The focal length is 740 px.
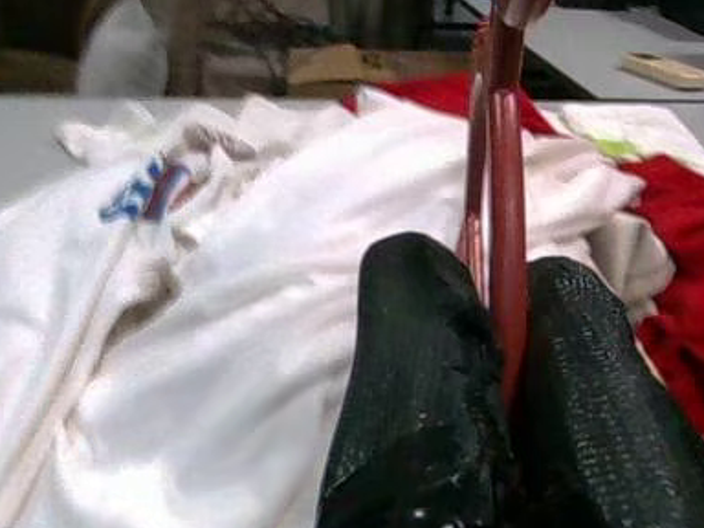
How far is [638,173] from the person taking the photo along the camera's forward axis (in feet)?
1.53

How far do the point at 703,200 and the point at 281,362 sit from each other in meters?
0.28

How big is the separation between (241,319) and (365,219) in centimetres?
7.0

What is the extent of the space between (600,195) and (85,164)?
421 mm

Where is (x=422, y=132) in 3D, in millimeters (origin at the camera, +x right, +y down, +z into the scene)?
(37, -67, 381)

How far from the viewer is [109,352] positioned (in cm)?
31.5

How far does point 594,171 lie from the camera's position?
0.40 meters

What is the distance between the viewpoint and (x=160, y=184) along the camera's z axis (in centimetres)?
38.9

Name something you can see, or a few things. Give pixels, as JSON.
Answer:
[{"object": "thin dark-red wire hanger", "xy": [508, 61]}]

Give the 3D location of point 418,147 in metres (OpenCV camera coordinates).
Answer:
(0.033, -0.057, 0.364)

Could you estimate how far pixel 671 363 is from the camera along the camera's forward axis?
0.33 meters

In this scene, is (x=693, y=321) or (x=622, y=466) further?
(x=693, y=321)

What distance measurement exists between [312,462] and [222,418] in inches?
1.44

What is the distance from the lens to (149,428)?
11.13 inches

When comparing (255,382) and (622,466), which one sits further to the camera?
(255,382)

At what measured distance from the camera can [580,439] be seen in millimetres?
62

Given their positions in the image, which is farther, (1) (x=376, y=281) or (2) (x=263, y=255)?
(2) (x=263, y=255)

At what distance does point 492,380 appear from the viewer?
6.6 cm
